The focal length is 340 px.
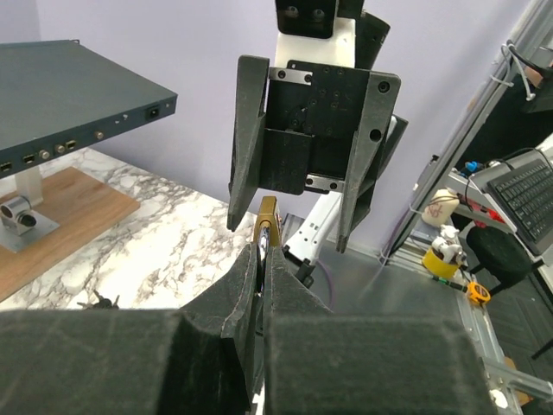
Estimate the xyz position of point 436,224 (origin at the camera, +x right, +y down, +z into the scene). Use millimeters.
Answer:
(539, 43, 1149)

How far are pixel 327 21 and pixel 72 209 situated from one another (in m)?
0.74

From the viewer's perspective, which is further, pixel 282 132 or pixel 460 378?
pixel 282 132

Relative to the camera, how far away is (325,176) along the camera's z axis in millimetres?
273

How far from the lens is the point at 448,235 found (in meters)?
1.08

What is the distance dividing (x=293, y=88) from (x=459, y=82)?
610mm

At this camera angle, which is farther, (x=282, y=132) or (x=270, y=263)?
(x=282, y=132)

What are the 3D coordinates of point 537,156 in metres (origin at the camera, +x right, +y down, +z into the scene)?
(0.612, -0.132, 0.793)

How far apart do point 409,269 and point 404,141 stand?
0.37 meters

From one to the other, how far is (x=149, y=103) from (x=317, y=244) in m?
0.40

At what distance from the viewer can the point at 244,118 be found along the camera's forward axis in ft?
0.75

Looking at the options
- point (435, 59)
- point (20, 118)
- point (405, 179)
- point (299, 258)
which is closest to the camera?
point (20, 118)

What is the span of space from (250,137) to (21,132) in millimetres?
392

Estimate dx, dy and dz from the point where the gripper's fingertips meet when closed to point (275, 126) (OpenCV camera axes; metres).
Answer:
(0.004, -0.084, 0.111)

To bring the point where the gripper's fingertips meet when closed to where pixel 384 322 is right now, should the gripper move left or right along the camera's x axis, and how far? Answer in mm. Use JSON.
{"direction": "right", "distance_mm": 17}

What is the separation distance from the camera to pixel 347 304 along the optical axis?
2.592ft

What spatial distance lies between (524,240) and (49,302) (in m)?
0.83

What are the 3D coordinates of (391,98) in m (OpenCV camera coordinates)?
(0.074, -0.074, 0.222)

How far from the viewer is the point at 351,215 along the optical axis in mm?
203

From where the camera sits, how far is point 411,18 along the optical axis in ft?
2.17

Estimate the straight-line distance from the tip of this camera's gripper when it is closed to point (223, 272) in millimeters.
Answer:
635

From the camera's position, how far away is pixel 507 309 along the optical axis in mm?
2237

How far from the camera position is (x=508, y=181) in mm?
626

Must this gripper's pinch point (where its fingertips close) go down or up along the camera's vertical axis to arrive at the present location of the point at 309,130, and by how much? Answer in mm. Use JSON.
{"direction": "up", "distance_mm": 79}

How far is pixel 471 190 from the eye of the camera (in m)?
0.76

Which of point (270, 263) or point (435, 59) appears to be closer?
point (270, 263)

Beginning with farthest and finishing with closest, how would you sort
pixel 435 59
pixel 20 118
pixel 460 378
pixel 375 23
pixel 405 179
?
pixel 405 179, pixel 435 59, pixel 20 118, pixel 375 23, pixel 460 378
